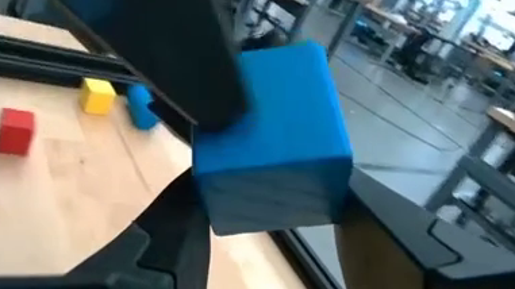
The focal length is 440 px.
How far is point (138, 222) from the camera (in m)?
0.075
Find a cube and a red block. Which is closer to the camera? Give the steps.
Cube: pixel (272, 165), depth: about 8.1 cm
Red block: pixel (14, 134), depth: about 38.5 cm
Compare the depths: 8.1 < 38.5
Closer to the camera: cube
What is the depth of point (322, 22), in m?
4.241
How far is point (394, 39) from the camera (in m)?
5.215
